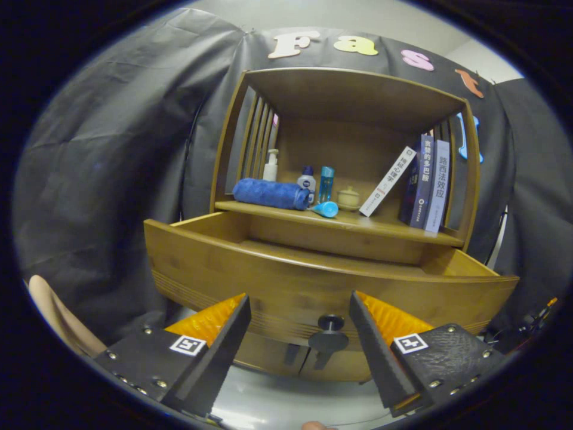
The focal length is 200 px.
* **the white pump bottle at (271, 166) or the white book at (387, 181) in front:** white book
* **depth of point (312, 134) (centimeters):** 66.3
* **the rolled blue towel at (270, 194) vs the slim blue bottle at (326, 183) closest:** rolled blue towel
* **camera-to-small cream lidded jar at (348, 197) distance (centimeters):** 55.4
